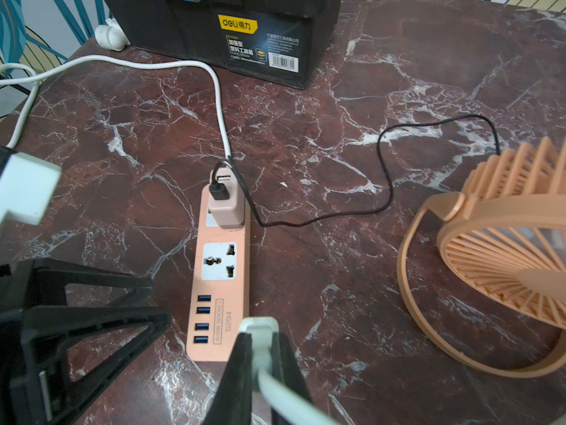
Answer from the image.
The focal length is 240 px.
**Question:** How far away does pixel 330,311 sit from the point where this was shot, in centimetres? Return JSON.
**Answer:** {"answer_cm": 23.6}

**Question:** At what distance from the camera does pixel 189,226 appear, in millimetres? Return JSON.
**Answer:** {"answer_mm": 272}

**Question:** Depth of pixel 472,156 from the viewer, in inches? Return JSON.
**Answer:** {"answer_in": 11.7}

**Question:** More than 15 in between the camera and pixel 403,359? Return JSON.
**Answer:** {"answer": false}

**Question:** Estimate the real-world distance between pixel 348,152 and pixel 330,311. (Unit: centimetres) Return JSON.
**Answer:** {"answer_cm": 17.5}

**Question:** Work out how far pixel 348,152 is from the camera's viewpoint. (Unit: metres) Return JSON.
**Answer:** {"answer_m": 0.303}

